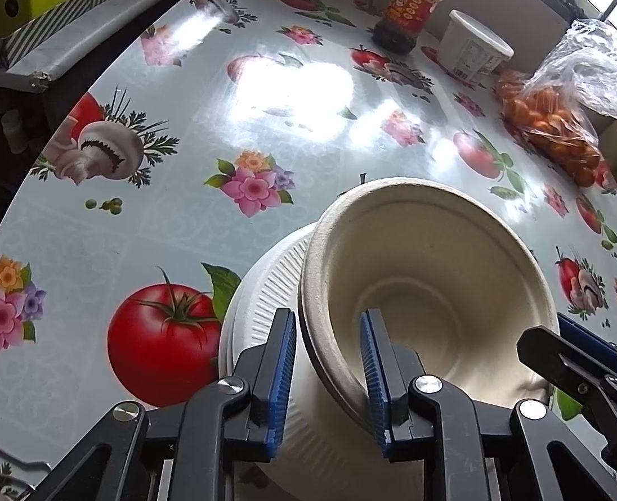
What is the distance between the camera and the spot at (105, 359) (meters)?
It's about 0.148m away.
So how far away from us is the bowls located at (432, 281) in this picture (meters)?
Roughly 0.180m from the viewpoint.
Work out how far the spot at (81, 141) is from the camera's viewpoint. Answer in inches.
Maybe 7.7in.
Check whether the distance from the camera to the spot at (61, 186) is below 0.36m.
Yes
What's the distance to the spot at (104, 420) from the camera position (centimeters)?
About 6.5cm.
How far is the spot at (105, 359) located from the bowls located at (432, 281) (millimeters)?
That's roughly 177mm.
